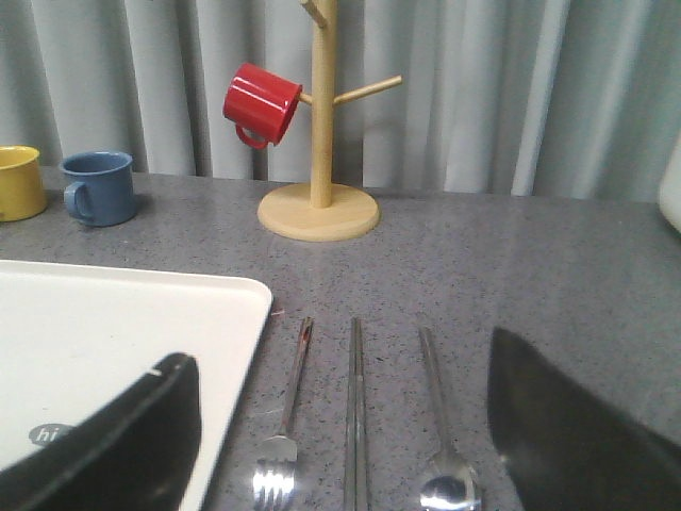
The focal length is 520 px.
The spoon right of the gripper? Write 1 for yes and 0 for no.
1

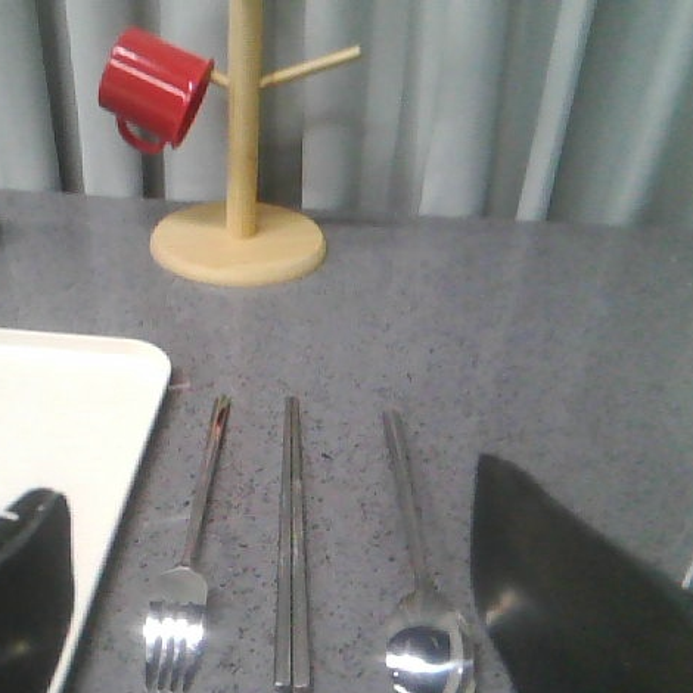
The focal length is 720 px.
The silver fork right of the gripper? Write 1 for yes and 0 for no.
0

